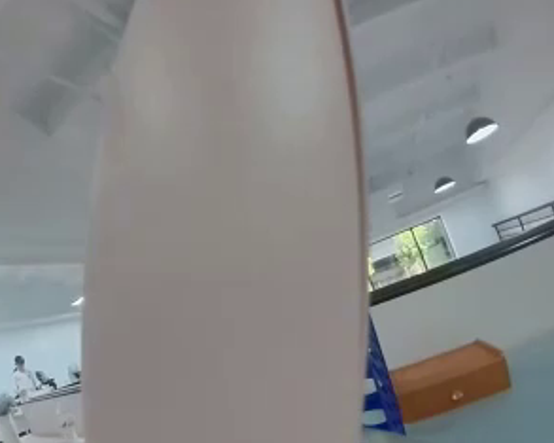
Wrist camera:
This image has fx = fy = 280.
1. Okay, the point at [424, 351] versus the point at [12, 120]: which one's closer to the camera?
The point at [424, 351].
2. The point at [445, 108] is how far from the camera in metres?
Around 4.48 metres.
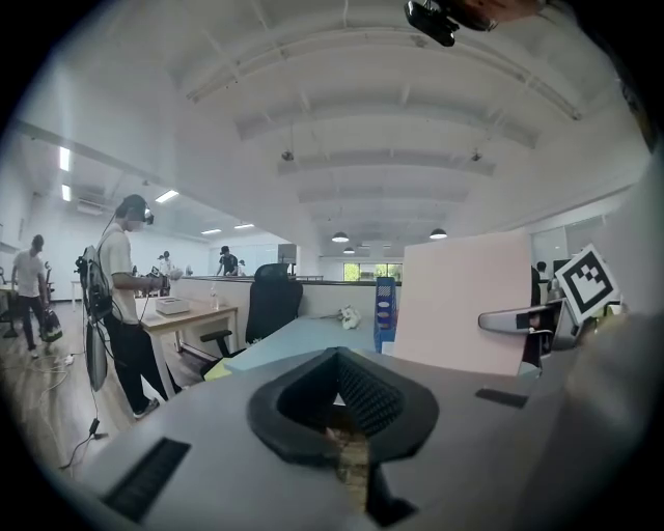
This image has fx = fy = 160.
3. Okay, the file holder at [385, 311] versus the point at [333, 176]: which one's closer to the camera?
The file holder at [385, 311].
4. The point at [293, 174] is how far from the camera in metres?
Around 3.61 metres.
